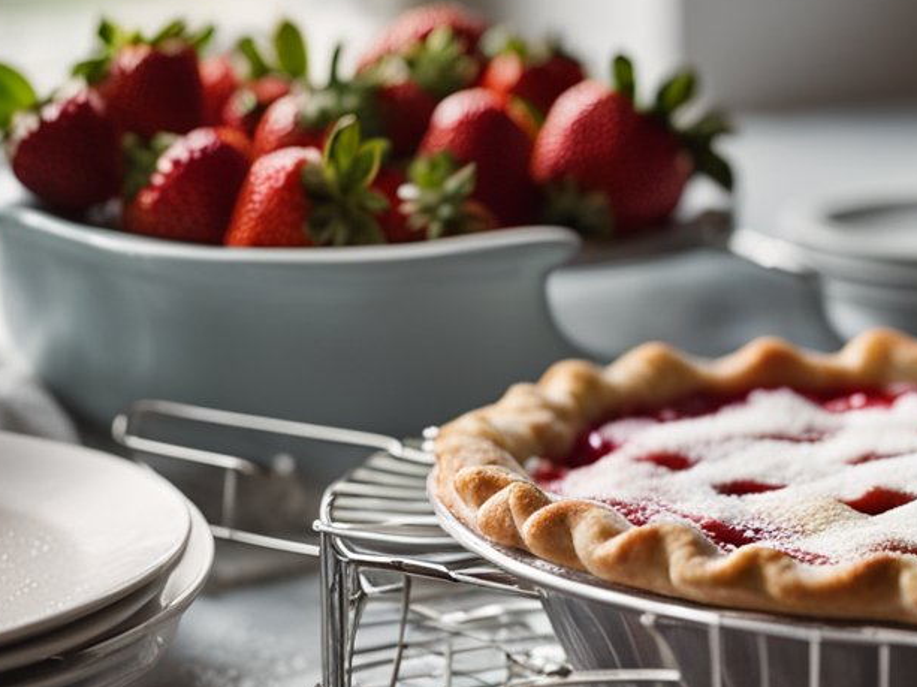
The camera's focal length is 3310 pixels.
- How far would I have to move to get from the light blue ceramic bowl near column 273, row 321 to the bowl of strawberries near column 313, row 208 in a straight line? Use centimetres. Just the number.
= 3.2
- How far would I have to move to get from the surface at column 672, row 145 to the surface at column 868, row 277 in a straight line? Use centimetres. Just the number.
= 8.2
- How far would I have to move to get from the surface at column 859, row 280 to the surface at column 262, row 342 in a straight line? Use centimetres. Just the number.
= 20.5
